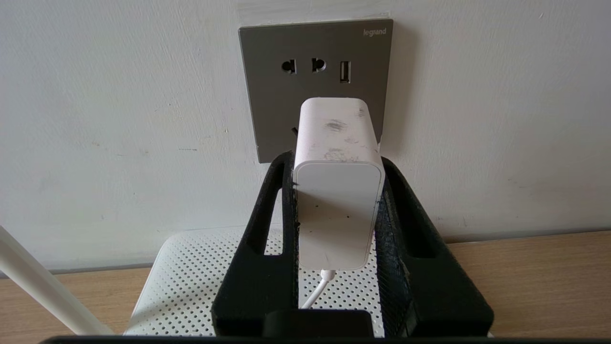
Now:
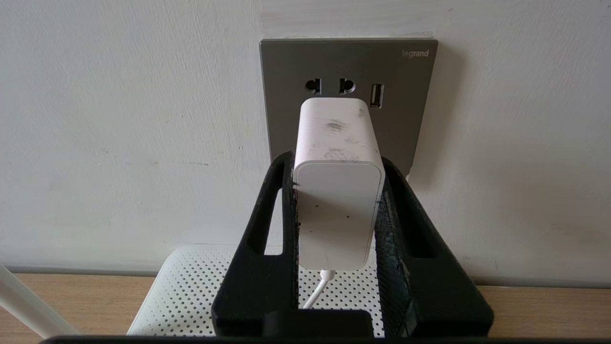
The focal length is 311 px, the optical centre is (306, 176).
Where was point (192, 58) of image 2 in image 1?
[176, 48]
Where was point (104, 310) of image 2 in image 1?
[105, 301]
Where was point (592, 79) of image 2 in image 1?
[522, 47]
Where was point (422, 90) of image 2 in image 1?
[384, 64]
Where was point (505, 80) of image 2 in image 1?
[453, 51]
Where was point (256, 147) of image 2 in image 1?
[240, 129]
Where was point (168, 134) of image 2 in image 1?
[157, 123]
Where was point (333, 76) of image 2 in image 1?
[306, 57]
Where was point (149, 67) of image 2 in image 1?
[135, 59]
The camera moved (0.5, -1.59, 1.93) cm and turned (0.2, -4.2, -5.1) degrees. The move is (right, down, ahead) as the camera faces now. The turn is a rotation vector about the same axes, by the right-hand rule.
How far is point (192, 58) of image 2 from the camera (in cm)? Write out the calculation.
Match in image 1: (176, 48)
Lens distortion: small
With the camera's turn undone = (176, 48) rotated by (-0.2, 4.2, 5.1) degrees = (214, 43)
Shift in x = 214 - 192 = 22 px
Pixels from centre = 214 - 306 = -92 px
Depth = (focal length * move right - pixels from centre * move ahead) / shift = (311 * 0.5 - (-92) * 1.93) / 22 = (155.5 - (-177.56)) / 22 = 333.06 / 22 = 15.1 cm
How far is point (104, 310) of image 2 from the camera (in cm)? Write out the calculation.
Match in image 1: (105, 301)
Lens distortion: small
With the camera's turn undone = (105, 301) rotated by (-0.2, 4.2, 5.1) degrees = (126, 280)
Shift in y = 280 - 310 = -30 px
Pixels from centre = 280 - 176 = 104 px
Depth = (focal length * move down - pixels from centre * move ahead) / shift = (311 * (-1.59) - 104 * 1.93) / (-30) = (-494.49 - 200.72) / (-30) = -695.21 / (-30) = 23.2 cm
